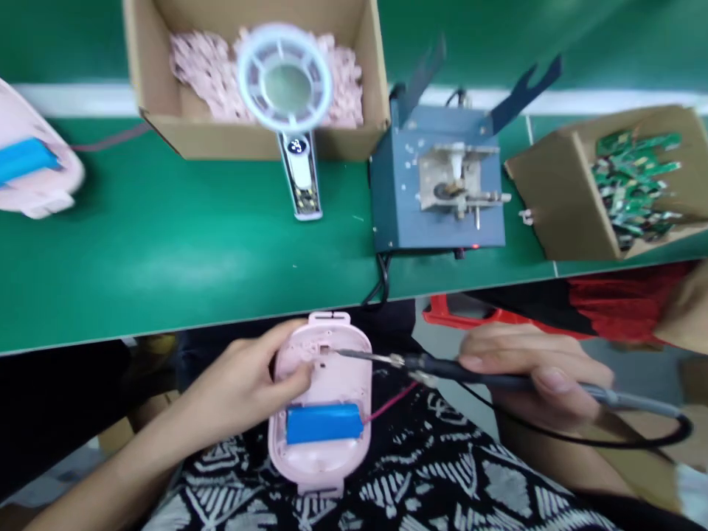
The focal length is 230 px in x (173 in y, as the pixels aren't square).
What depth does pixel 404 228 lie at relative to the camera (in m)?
0.22

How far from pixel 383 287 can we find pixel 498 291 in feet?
1.84

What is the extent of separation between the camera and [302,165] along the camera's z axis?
0.19 m

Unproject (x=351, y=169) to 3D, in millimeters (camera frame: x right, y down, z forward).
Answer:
(-4, -151, 276)

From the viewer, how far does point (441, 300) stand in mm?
1035

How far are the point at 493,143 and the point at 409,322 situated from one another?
36.5 cm

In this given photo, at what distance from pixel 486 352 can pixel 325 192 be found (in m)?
0.25

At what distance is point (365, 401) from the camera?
0.763 feet

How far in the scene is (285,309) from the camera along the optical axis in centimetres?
26.0

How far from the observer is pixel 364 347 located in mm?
235

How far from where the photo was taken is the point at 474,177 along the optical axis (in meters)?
0.23

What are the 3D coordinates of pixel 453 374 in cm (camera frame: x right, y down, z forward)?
(7.1, 10.6, 17.8)

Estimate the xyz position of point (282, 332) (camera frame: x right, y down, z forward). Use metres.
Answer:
(-0.066, 0.081, 0.204)

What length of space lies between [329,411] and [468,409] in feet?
0.58

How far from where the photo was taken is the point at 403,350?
0.46 m

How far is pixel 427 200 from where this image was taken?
0.22m
